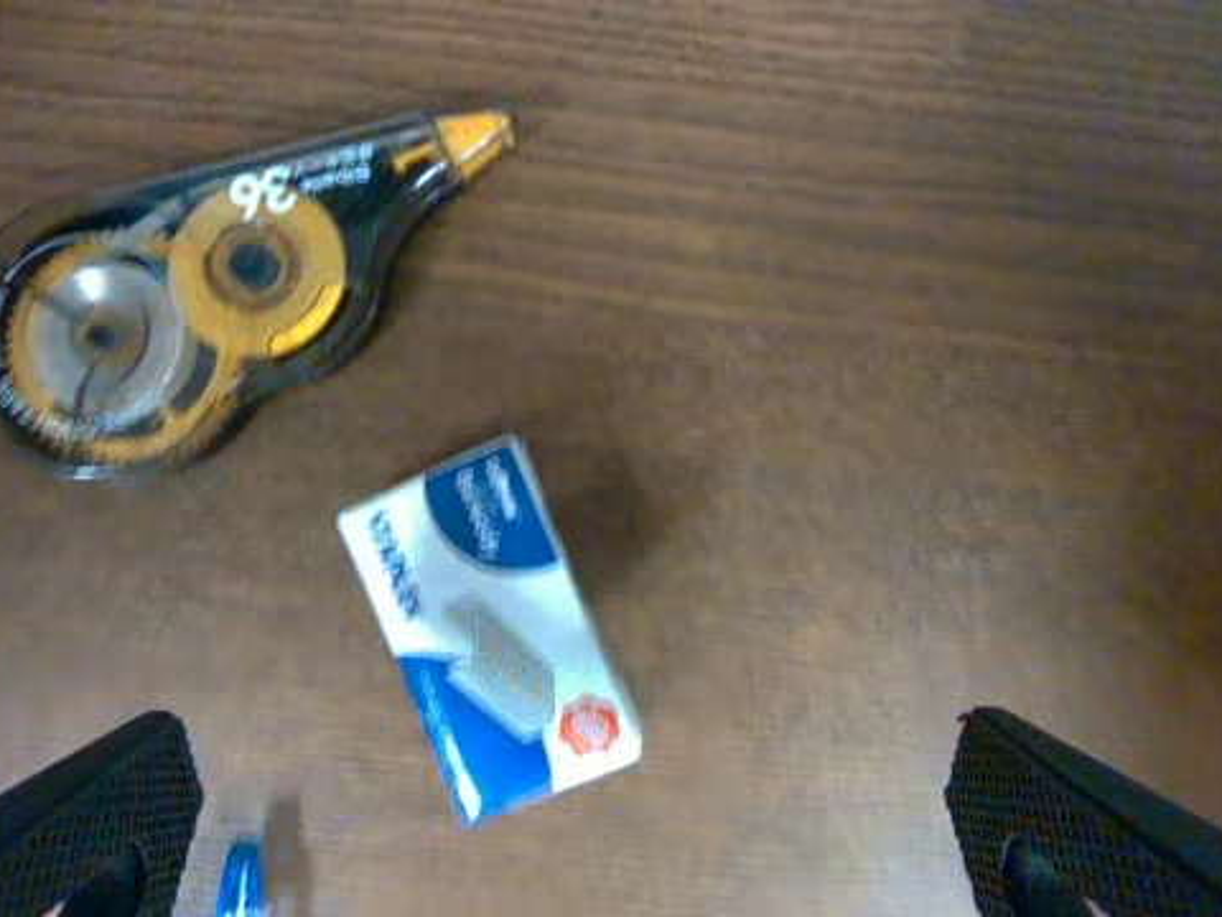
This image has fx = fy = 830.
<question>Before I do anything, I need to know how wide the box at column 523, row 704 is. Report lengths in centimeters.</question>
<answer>2.9 cm.</answer>
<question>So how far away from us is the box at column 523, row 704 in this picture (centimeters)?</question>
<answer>12.4 cm.</answer>
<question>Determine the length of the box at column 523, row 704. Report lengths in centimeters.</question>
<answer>5.2 cm.</answer>
